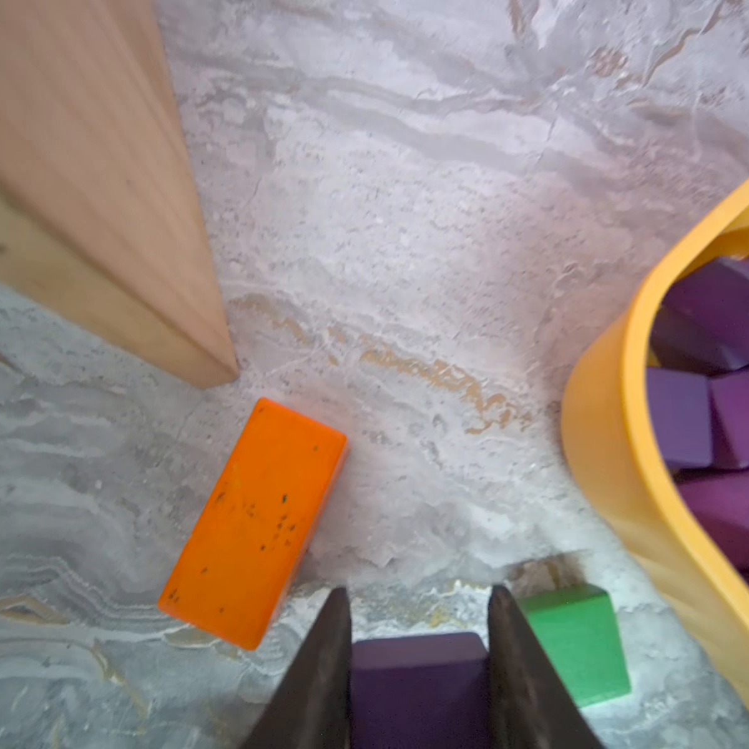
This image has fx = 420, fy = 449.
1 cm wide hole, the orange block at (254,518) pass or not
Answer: Nope.
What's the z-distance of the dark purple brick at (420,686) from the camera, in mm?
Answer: Looks like 80 mm.
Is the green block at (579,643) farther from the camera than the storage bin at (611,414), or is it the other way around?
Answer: I'd go with the green block.
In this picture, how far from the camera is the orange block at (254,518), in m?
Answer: The camera is 0.120 m from the orange block at (254,518).
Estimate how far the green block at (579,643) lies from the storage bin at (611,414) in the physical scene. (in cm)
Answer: The distance is about 7.6 cm.
